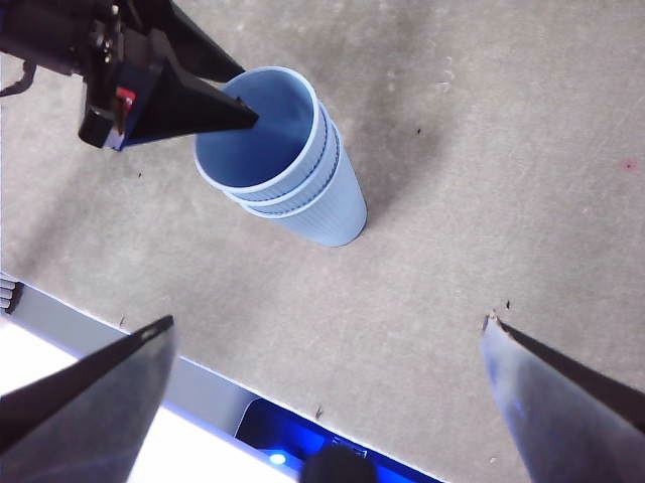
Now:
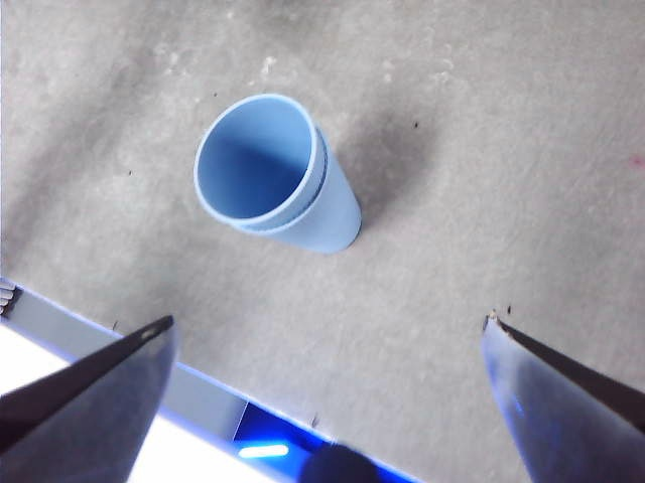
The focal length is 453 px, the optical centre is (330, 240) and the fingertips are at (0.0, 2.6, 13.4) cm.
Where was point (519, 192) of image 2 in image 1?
[517, 194]
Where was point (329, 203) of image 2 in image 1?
[336, 194]
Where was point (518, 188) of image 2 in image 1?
[516, 190]
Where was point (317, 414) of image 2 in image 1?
[321, 405]
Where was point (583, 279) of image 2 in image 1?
[578, 275]
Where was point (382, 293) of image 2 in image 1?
[385, 289]
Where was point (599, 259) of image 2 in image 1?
[594, 256]
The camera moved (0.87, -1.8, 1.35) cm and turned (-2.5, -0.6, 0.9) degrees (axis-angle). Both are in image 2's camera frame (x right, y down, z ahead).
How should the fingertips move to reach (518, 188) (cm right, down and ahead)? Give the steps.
Same point in image 1: (516, 190)
Lens distortion: small
Without the rotation = (516, 190) rotated by (2.5, 0.6, -0.9) degrees = (522, 167)
Parallax in y = 167 - 188 = -21 px
Pixels from centre = 167 - 240 = -73 px
Depth = (focal length * move down - pixels from centre * move ahead) / parallax = (453 * (-1.8) - (-73) * 1.35) / (-21) = (-815.4 - (-98.55)) / (-21) = -716.85 / (-21) = 34.1 cm
Right of the camera ~ 14.0 cm
Down from the camera ~ -3.9 cm
From the fingertips = (right, down, depth) - fingertips = (14.0, -3.9, 34.1) - (0.0, 2.6, 13.4) = (14.0, -6.5, 20.7) cm
Between the fingers? no
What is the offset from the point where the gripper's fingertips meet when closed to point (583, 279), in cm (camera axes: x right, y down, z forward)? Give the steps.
Same point in image 1: (578, 275)
Lens distortion: small
Without the rotation = (578, 275) rotated by (2.5, 0.6, -0.9) degrees = (584, 251)
Parallax in y = 251 - 279 = -28 px
Pixels from centre = 251 - 240 = 11 px
Depth = (focal length * move down - pixels from centre * move ahead) / parallax = (453 * (-1.8) - 11 * 1.35) / (-28) = (-815.4 - 14.85) / (-28) = -830.25 / (-28) = 29.7 cm
Right of the camera ~ 16.4 cm
Down from the camera ~ 2.5 cm
From the fingertips = (right, down, depth) - fingertips = (16.4, 2.5, 29.7) - (0.0, 2.6, 13.4) = (16.4, -0.1, 16.3) cm
Between the fingers? no
